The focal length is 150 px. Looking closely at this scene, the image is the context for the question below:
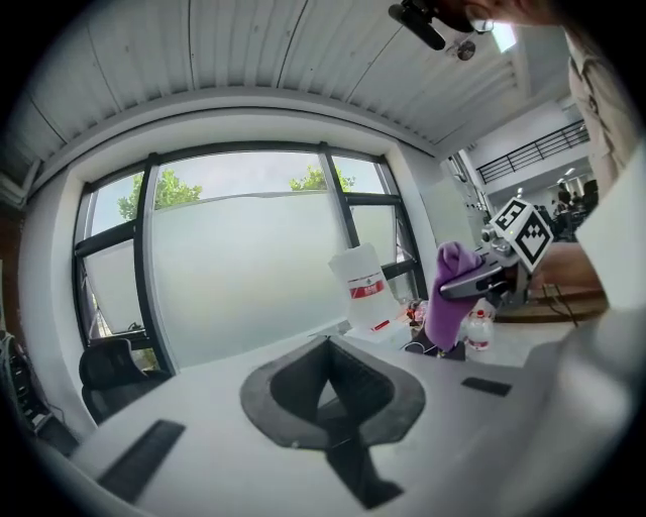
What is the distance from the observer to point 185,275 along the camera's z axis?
2.956 ft

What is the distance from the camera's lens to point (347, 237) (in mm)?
1383

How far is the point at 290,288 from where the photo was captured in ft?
3.880

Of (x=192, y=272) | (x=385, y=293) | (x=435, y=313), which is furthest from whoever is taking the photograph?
(x=192, y=272)

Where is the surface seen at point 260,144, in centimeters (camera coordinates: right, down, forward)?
(-60.5, -110.5, 123.9)

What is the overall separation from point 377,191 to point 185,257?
6.954ft

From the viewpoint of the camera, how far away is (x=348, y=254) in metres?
0.809

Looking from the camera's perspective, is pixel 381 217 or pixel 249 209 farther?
pixel 381 217

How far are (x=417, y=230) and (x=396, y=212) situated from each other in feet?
1.154

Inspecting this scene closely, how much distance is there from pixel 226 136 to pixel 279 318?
1.672 meters

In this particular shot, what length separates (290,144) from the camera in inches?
53.34

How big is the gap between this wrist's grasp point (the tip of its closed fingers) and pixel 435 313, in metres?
0.212

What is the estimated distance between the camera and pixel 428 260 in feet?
5.268

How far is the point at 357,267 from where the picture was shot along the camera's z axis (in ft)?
2.603

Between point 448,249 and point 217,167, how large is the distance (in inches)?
65.44

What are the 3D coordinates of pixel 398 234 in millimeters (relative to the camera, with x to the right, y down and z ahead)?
(957, -280, 1794)

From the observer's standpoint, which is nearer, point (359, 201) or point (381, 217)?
point (359, 201)

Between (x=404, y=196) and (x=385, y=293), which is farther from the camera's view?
(x=404, y=196)

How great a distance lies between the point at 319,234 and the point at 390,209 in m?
1.069

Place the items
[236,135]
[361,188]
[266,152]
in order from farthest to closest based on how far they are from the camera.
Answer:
[361,188], [266,152], [236,135]

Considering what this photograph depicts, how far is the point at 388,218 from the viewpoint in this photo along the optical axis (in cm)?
175.4

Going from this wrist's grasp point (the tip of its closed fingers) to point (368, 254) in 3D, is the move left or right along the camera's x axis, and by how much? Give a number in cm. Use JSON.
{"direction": "right", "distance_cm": 24.9}

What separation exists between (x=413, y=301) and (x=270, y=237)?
1.614m

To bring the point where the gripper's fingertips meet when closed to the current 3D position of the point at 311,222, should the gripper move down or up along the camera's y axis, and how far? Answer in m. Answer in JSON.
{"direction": "up", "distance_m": 0.360}

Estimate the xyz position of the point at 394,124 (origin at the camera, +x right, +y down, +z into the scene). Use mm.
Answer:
(953, -1760, 1527)

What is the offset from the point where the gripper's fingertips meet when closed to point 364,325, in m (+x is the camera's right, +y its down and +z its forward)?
(0.230, 0.333, 0.683)

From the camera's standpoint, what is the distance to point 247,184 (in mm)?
1182
